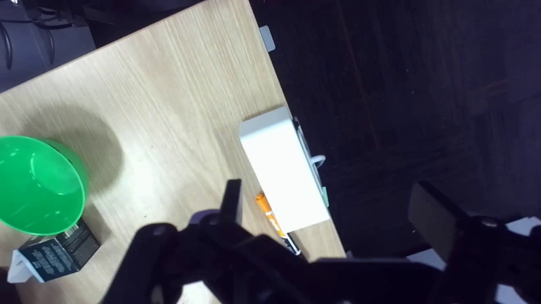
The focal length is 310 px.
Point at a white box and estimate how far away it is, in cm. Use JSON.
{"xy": [283, 171], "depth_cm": 43.7}
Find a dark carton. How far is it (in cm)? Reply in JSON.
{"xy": [61, 253], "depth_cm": 48.4}
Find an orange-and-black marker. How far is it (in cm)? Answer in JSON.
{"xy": [272, 217], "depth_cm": 50.5}
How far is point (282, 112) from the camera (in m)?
0.43
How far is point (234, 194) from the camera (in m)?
0.14
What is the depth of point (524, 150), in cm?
126.8
